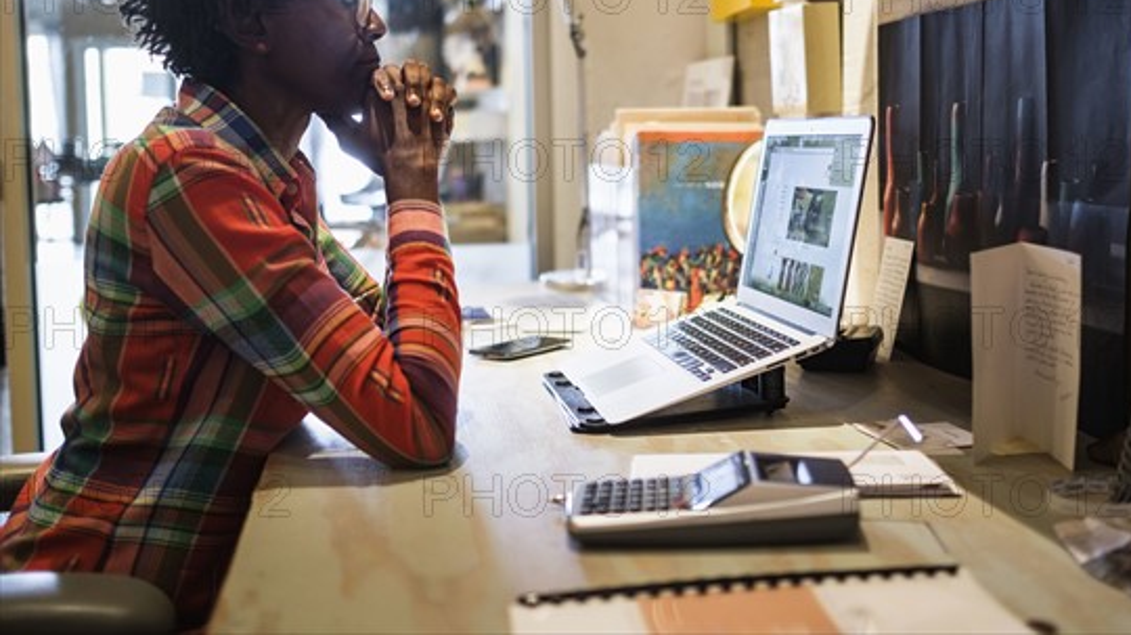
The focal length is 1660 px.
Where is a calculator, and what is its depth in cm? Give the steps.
Position in the image: (721, 506)
Endpoints: (566, 514), (857, 495)
Size in pixels = sqrt((857 - 566)**2 + (514 - 495)**2) = 292 px
Physical size ~ 20.9 cm
Distance from the camera = focal length * physical size / size in pixels = 1660 * 20.9 / 292 = 118.8 cm
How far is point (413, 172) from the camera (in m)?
1.499
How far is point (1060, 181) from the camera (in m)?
1.466
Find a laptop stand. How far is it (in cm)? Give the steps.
Position in the image: (679, 413)
Endpoints: (560, 407), (786, 397)
Size in pixels = sqrt((786 - 560)**2 + (407 - 397)**2) = 226 px
Physical size ~ 20.5 cm
Distance from the camera = focal length * physical size / size in pixels = 1660 * 20.5 / 226 = 150.6 cm
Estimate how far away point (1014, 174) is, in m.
1.534
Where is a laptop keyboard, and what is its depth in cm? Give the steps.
Position in the image: (719, 342)
Endpoints: (652, 342), (796, 340)
Size in pixels = sqrt((796 - 652)**2 + (342 - 340)**2) = 144 px
Physical size ~ 13.8 cm
Distance from the camera = focal length * physical size / size in pixels = 1660 * 13.8 / 144 = 159.1 cm
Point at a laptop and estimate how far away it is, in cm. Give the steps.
Position in the image: (765, 281)
Endpoints: (614, 424), (870, 118)
Size in pixels = sqrt((870 - 614)**2 + (424 - 118)**2) = 399 px
Physical size ~ 38.1 cm
Distance from the camera = focal length * physical size / size in pixels = 1660 * 38.1 / 399 = 158.5 cm
